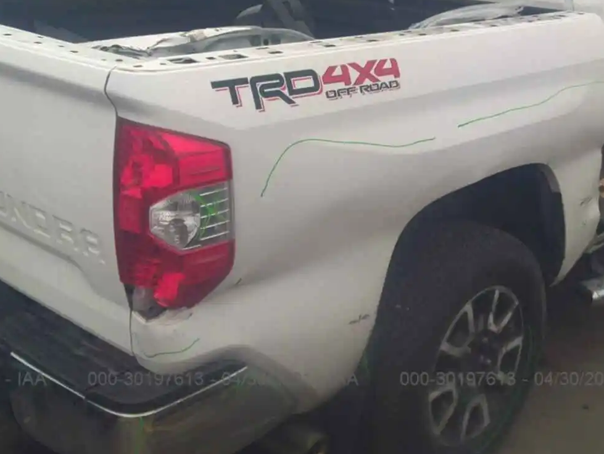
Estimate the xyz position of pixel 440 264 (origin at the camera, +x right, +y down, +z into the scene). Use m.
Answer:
(0.40, 0.11, 2.55)

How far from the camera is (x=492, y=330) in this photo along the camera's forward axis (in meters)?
2.82

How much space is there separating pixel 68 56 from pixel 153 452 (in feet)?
2.94

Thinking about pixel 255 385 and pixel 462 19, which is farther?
pixel 462 19

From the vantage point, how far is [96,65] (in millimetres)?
1903

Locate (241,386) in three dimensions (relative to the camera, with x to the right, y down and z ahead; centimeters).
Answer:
(-14, 37, 212)

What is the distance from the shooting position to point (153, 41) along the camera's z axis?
8.65 ft

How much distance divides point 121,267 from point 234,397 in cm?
41

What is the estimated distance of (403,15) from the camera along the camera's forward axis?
3590 mm

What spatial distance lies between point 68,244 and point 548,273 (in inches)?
69.2

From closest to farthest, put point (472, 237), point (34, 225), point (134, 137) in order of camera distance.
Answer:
point (134, 137) < point (34, 225) < point (472, 237)

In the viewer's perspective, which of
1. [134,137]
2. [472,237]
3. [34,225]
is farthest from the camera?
[472,237]

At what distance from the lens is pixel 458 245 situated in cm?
261

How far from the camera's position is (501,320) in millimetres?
2852

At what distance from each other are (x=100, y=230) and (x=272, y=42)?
1133 mm

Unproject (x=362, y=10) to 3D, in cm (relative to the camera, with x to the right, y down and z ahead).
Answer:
(26, -94, 374)

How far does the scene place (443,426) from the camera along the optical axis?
2.76 meters

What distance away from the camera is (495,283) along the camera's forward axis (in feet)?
8.95

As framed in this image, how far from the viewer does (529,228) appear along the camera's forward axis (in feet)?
10.0

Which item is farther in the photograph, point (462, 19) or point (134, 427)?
point (462, 19)

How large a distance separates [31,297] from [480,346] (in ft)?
4.47

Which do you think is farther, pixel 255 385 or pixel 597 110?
pixel 597 110

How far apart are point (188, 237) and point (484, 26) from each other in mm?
1189
